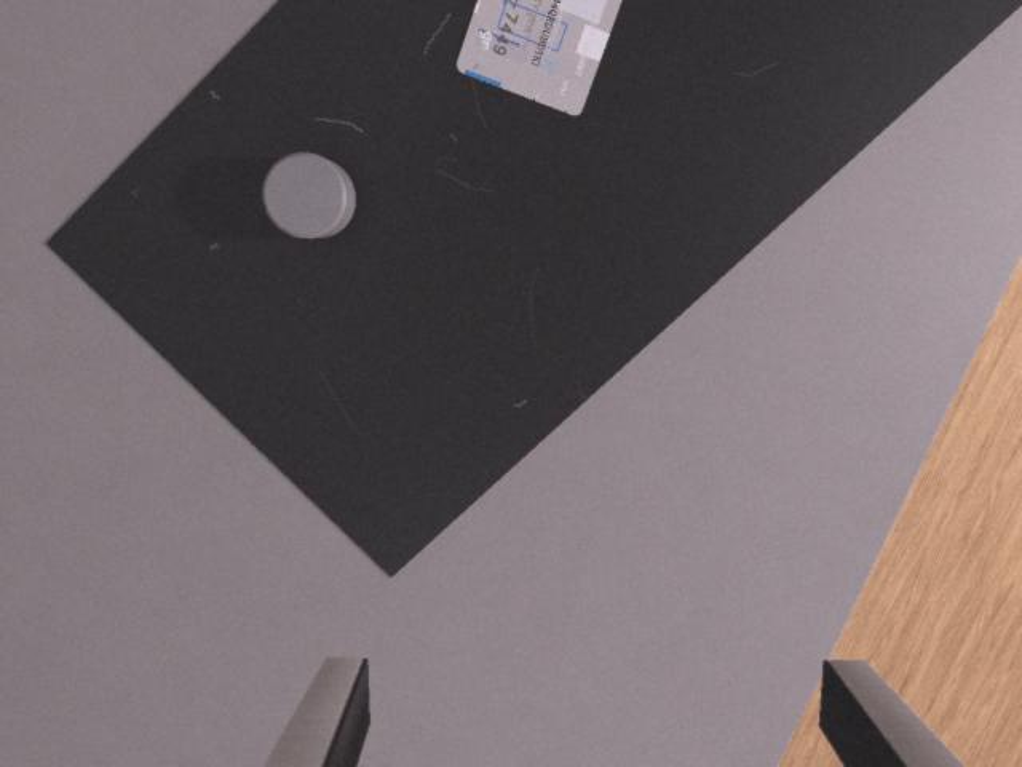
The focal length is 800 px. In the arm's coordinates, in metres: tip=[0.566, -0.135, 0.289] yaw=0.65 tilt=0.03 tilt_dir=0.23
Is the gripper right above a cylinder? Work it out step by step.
Cylinder: at (308, 195)
Where the gripper would land: (526, 378)
Error right in the picture: about -0.085 m
Error up in the picture: about 0.076 m
Picture right, in the arm's axes = (cos(yaw), sin(yaw)) = (cos(0.65), sin(0.65)) = (0.796, 0.605)
Picture up, in the arm's axes = (-sin(yaw), cos(yaw)) = (-0.605, 0.796)
Move = error right * picture right + error up * picture up = -0.085 * (0.796, 0.605) + 0.076 * (-0.605, 0.796) = (-0.114, 0.009) m
Target = tip + move = (0.566, -0.135) + (-0.114, 0.009) = (0.452, -0.126) m
Length of the move = sqrt((-0.114)^2 + 0.009^2) = 0.114 m
Lined up (within 0.02 m)? 0.114 >= 0.02, so no
